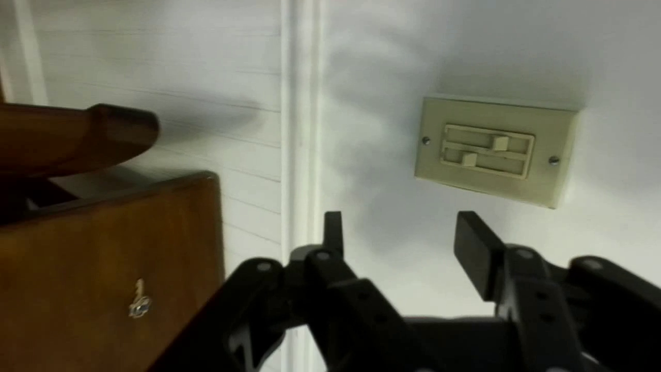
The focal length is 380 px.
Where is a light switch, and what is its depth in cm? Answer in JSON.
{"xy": [497, 151], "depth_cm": 28.7}
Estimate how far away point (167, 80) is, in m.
0.572
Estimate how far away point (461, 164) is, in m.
0.306
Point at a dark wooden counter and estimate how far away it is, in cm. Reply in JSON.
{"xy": [129, 238], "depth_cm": 46.9}
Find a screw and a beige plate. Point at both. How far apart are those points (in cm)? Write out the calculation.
Screw: pixel (554, 160), depth: about 27.0 cm
Beige plate: pixel (542, 181), depth: about 27.7 cm
Difference across the image: about 1.6 cm
Depth difference = 27.7 - 27.0 = 0.7 cm
Straight-line distance = sqrt(difference across the image^2 + depth difference^2) = sqrt(1.6^2 + 0.7^2) = 1.7 cm
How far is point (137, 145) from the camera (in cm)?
25.3
